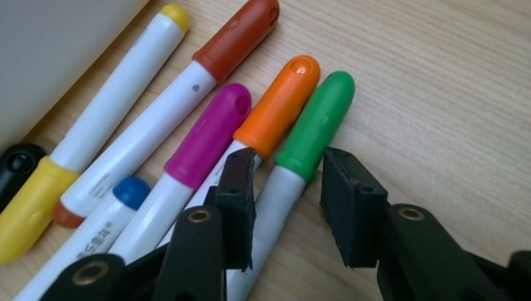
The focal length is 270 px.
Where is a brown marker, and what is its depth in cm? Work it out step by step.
Position in the image: (234, 38)
Edge pixels: (155, 101), (179, 124)
Size in the image = √((179 − 155)² + (124 − 101)²) = 33 px
Actual size ≈ 1.4 cm
Depth = focal length × actual size ÷ size in the image = 270 × 1.4 ÷ 33 = 11.5 cm
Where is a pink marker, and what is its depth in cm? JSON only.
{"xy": [209, 134], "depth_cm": 11.0}
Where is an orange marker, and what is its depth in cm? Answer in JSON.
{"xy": [279, 107], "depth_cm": 11.2}
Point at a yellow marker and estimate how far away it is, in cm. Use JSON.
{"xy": [113, 99], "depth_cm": 12.2}
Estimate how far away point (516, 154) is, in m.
0.108
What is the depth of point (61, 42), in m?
0.110
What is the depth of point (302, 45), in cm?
12.9
